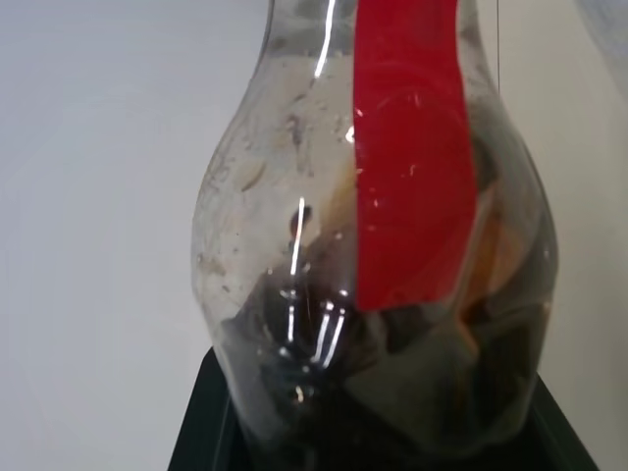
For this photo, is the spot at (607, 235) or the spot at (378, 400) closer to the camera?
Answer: spot at (378, 400)
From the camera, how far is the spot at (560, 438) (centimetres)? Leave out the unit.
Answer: 6.2
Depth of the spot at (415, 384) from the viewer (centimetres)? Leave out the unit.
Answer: 6.9
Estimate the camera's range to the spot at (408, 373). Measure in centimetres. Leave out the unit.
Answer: 7.0
